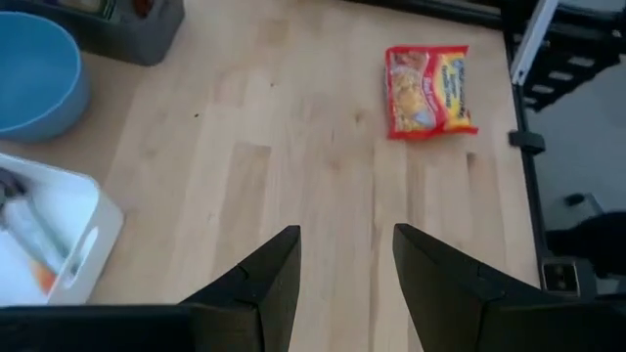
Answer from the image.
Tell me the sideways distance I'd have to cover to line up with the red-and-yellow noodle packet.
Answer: Right 143 millimetres.
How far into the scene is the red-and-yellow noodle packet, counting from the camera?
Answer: Approximately 430 millimetres.
